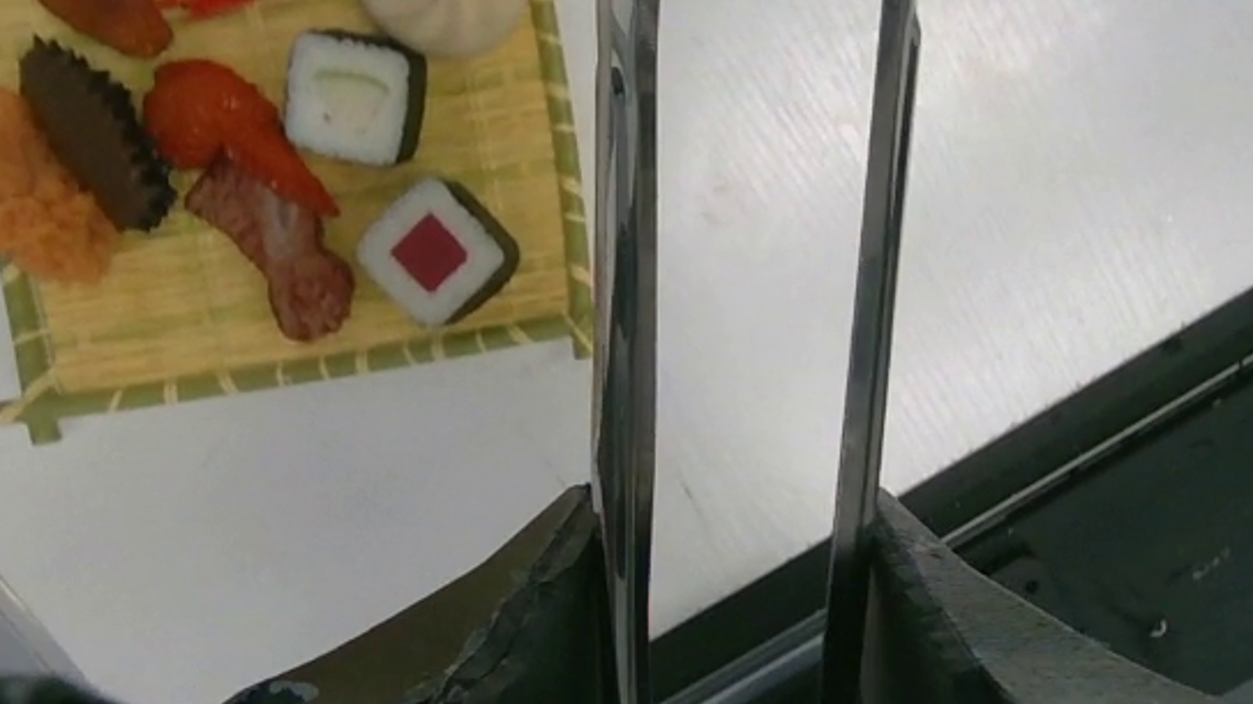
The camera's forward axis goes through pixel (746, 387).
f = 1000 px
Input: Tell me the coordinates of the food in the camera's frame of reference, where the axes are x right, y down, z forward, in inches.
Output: (-5.2, -3.9, 13.2)
